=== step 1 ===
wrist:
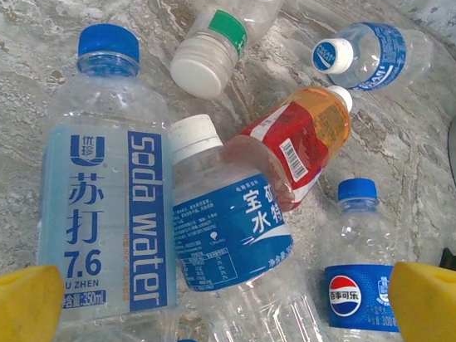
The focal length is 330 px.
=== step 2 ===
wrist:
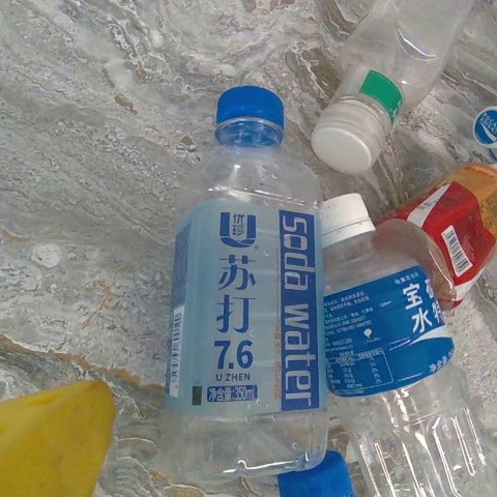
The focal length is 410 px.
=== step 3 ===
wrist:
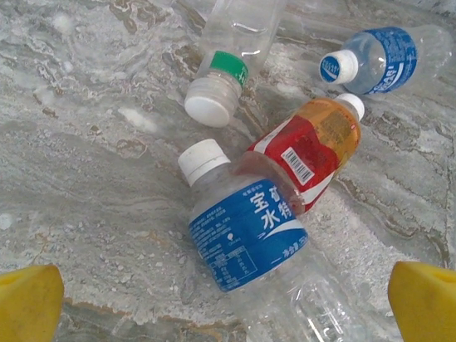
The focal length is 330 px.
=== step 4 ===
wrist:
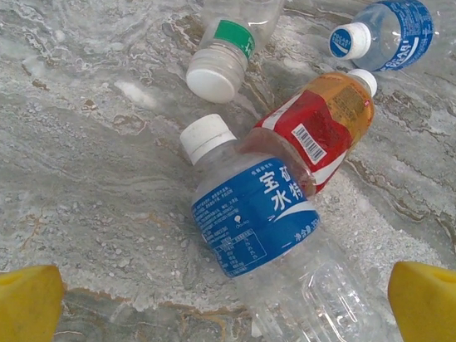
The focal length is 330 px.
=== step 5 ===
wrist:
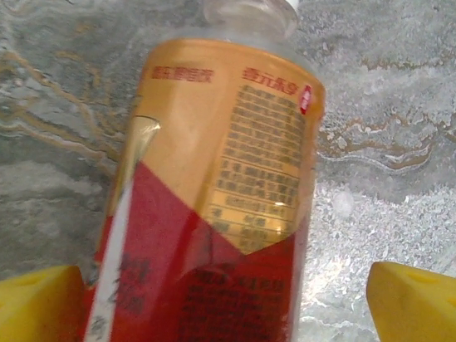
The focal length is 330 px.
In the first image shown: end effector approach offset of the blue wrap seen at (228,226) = 5.8 centimeters
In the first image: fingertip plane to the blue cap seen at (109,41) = 10.8 centimeters
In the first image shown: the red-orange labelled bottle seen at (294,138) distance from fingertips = 12.5 centimeters
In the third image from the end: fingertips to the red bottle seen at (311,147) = 15.0 centimeters
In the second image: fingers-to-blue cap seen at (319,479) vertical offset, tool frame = 8.1 centimeters down
